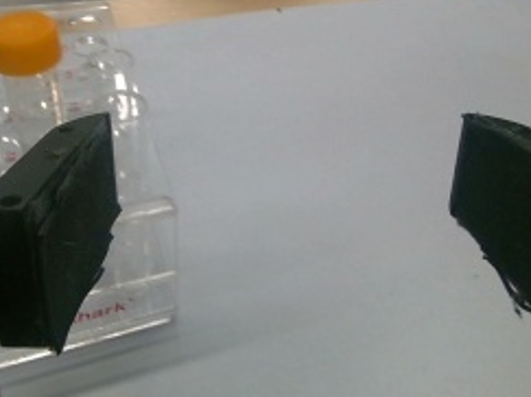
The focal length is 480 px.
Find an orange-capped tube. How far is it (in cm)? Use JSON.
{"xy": [25, 46], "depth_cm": 13.5}
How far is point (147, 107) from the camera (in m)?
0.309
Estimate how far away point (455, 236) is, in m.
0.246
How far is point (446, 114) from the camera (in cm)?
33.0
